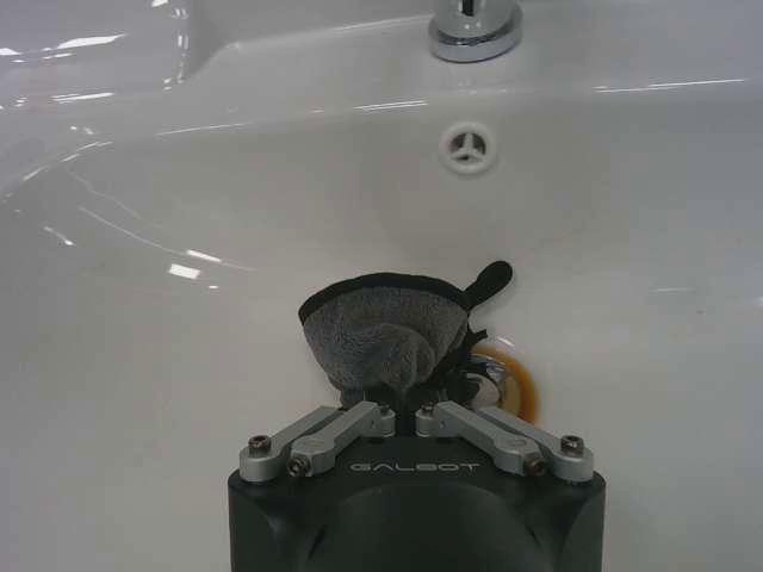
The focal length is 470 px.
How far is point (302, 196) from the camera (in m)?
0.276
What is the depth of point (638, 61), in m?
0.217
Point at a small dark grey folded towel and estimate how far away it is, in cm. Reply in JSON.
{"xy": [382, 329], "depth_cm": 20.6}
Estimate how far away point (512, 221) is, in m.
0.256
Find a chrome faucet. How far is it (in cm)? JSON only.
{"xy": [475, 28], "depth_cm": 23.7}
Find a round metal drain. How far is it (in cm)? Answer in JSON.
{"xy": [508, 377], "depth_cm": 26.5}
